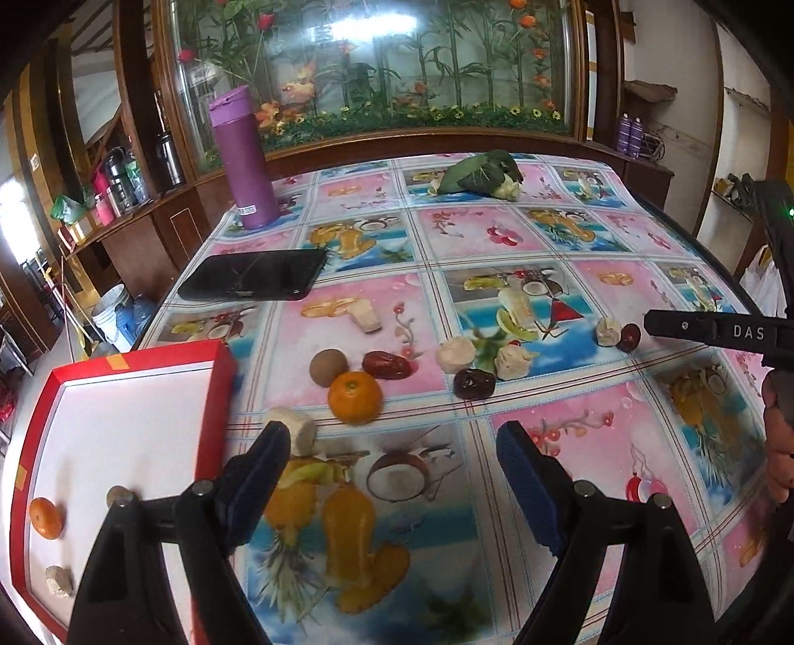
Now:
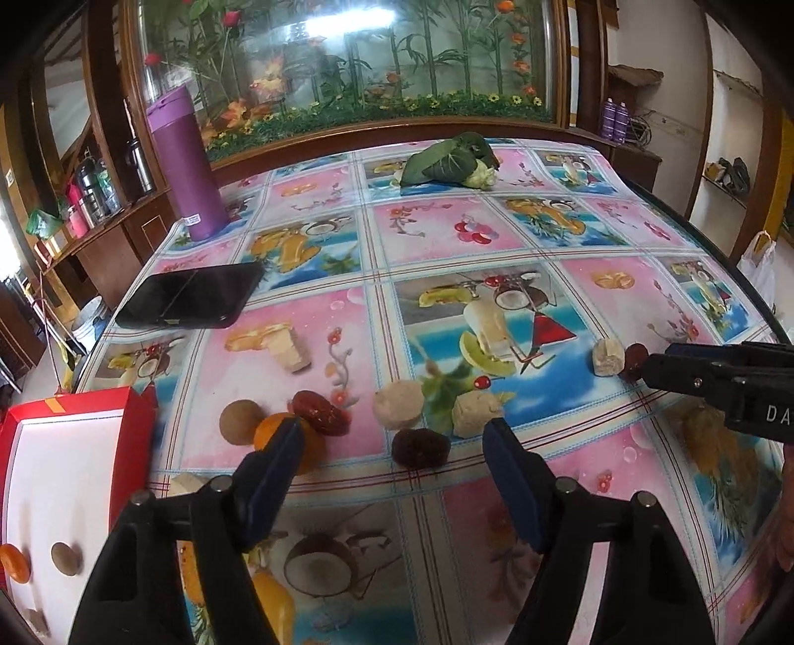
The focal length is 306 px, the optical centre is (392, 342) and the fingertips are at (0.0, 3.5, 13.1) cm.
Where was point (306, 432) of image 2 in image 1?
[382, 376]
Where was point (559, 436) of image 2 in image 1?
[572, 384]
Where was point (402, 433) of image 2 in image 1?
[459, 374]
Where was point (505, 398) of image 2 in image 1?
[532, 356]
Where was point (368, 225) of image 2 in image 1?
[414, 225]
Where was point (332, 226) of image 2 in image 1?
[382, 225]
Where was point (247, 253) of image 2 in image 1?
[307, 242]
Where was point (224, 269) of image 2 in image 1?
[290, 253]
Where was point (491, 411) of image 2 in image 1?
[524, 359]
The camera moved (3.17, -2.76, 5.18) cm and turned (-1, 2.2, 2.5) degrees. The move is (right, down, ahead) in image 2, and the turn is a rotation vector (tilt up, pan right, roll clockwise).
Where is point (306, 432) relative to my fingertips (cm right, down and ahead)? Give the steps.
In image 1: (382, 376)
Lens distortion: too large to triangulate
Depth by eye ~ 13.3 cm
Right of the camera ~ -4.0 cm
Down from the camera ~ 4.2 cm
Offset = (right, down, depth) - fingertips = (-4.0, 4.2, 13.3) - (0.0, 3.5, 13.1) = (-4.0, 0.7, 0.2) cm
Between the fingers? maybe
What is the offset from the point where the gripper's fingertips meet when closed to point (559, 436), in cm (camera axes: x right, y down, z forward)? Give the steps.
In image 1: (572, 384)
Lens distortion: too large to triangulate
Depth by eye ~ 13.3 cm
Right of the camera ~ 8.4 cm
Down from the camera ~ 4.8 cm
Offset = (right, down, depth) - fingertips = (8.4, 4.8, 13.3) - (0.0, 3.5, 13.1) = (8.4, 1.3, 0.2) cm
Between the fingers? no
